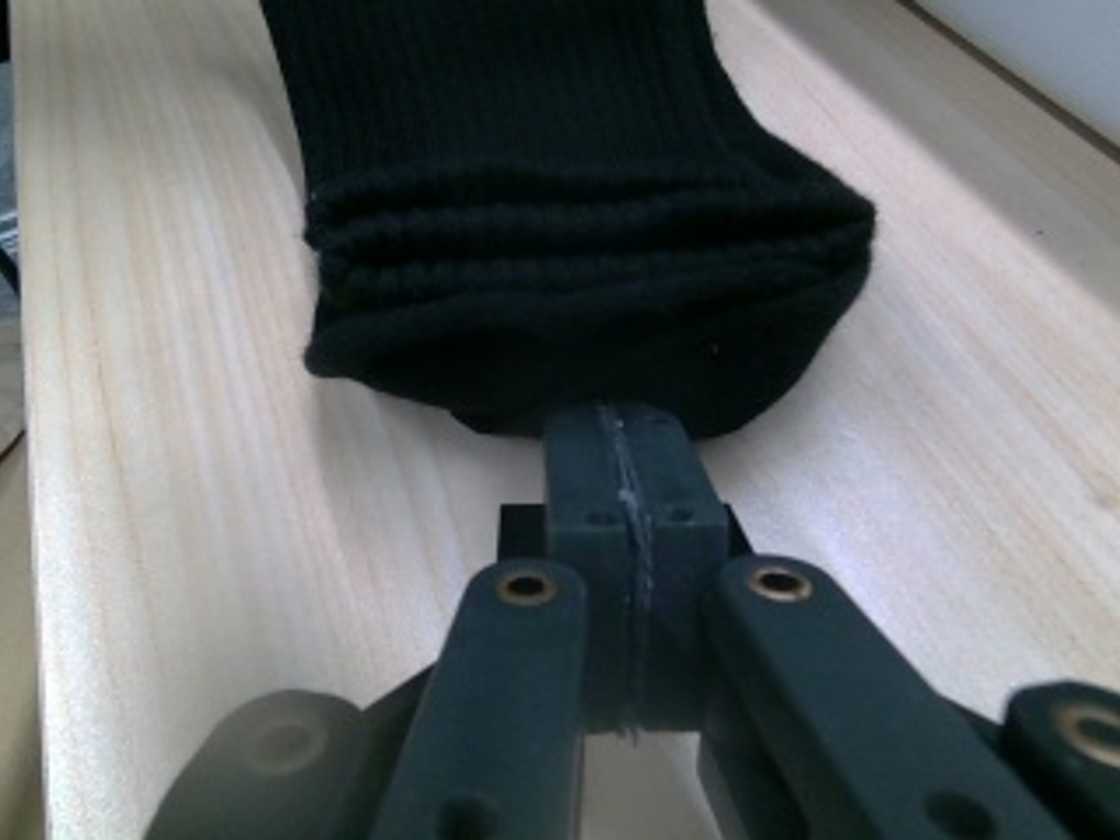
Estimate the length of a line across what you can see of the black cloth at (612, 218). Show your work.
True span ~ 8.0 cm
Edge pixels: (309, 218), (873, 218)
Apparent span = 873 - 309 = 564 px
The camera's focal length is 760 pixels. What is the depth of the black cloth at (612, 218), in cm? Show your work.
Distance from the camera = focal length * true span / apparent span = 760 * 8.0 / 564 = 10.8 cm
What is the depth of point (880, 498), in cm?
11.3
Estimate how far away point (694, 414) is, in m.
0.10
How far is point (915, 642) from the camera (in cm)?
10.1
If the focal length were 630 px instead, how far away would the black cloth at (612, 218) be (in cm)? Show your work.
Distance from the camera = focal length * true span / apparent span = 630 * 8.0 / 564 = 8.9 cm
